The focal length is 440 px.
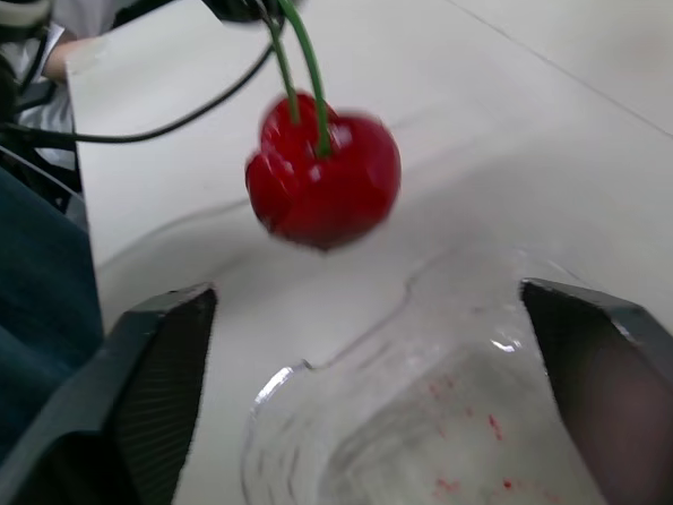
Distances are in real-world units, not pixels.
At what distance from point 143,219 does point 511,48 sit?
33.3cm

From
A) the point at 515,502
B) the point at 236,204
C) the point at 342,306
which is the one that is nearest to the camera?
the point at 515,502

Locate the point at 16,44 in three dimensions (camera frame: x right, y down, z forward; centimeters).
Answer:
(-17.3, -11.2, 23.9)

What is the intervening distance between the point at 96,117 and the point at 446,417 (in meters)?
0.448

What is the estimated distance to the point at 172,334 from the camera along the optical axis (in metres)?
0.072

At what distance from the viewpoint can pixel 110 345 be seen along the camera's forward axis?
0.064 m

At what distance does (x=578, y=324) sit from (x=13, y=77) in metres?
0.298

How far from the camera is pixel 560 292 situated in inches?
3.38

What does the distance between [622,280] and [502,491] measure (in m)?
0.127

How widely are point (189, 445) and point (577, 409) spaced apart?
69mm

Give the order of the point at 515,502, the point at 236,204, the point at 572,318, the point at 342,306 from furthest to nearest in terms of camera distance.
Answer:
the point at 236,204 → the point at 342,306 → the point at 515,502 → the point at 572,318

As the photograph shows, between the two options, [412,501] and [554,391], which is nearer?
[554,391]

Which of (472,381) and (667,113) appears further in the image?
(667,113)

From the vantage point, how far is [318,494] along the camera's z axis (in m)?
0.210

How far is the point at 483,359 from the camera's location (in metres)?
0.225

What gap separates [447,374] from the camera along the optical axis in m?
0.226

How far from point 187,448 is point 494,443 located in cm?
17.2

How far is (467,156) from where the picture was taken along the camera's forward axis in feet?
1.021

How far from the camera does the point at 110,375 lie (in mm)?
59

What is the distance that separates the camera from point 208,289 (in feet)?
0.310

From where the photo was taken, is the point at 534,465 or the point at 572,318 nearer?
the point at 572,318

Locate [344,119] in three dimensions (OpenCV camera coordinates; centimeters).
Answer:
(0.2, -3.1, 10.6)

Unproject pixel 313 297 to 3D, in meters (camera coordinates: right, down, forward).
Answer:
(-0.014, 0.028, 0.273)
